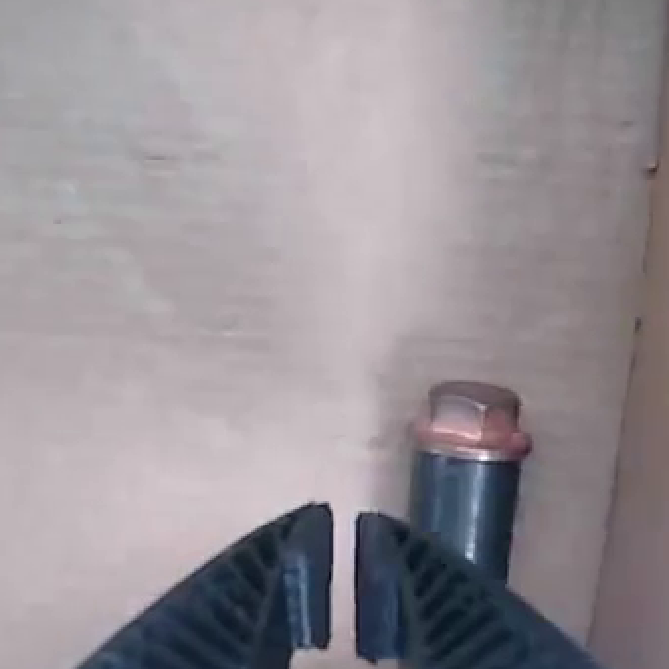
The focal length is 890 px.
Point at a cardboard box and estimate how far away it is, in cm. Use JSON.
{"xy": [185, 181], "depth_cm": 15.6}
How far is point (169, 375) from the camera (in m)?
0.160
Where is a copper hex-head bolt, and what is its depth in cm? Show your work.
Pixel: (470, 418)
Endpoints: (414, 420), (517, 420)
Apparent span = 517 - 414 = 103 px
Actual span ~ 1.8 cm
Distance from the camera = focal length * actual span / apparent span = 890 * 1.8 / 103 = 15.6 cm
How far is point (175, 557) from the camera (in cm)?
16.4
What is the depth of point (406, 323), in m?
0.156
